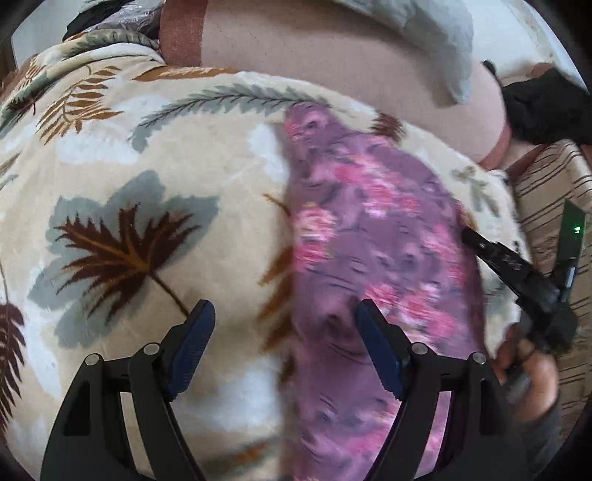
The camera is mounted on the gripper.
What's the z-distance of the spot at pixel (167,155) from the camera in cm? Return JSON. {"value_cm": 16.1}
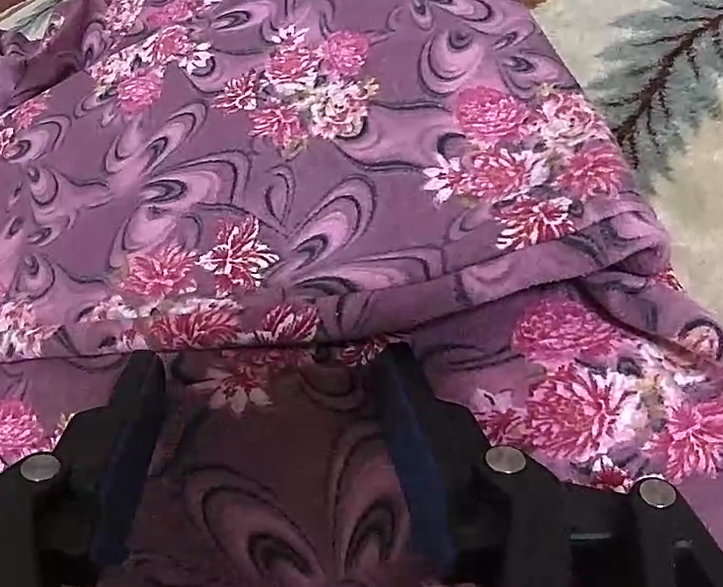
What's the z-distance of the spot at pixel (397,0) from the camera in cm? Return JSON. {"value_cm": 17.4}
